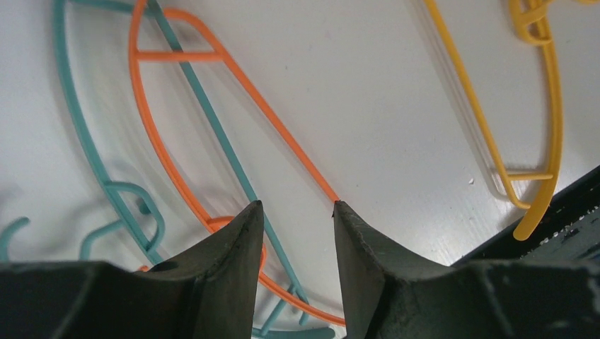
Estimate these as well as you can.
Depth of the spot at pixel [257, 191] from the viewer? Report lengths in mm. 262 mm from the camera.
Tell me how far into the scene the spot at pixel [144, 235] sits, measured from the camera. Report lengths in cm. I'd say 24.5 cm.
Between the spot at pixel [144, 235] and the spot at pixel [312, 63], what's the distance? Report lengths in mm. It comes to 195 mm.
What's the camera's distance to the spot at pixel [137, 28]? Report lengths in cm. The depth is 20.6 cm.
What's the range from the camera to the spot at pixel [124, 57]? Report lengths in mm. Roughly 221 mm.
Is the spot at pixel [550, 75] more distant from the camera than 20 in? No
